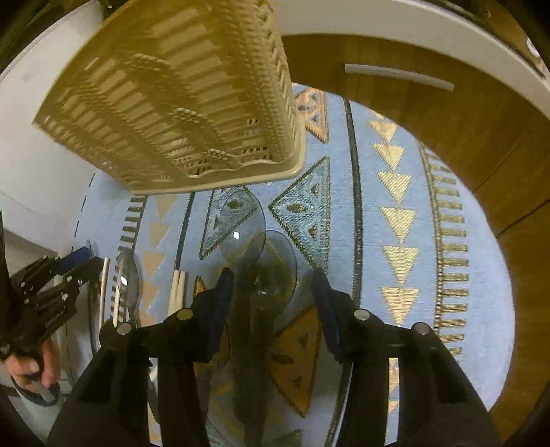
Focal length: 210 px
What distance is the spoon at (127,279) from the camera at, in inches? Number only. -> 6.2
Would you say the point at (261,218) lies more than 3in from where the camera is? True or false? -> true
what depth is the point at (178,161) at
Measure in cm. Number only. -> 13.3
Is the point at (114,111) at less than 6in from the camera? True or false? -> true
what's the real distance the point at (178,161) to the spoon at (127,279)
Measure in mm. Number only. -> 120
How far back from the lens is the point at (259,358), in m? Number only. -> 0.119
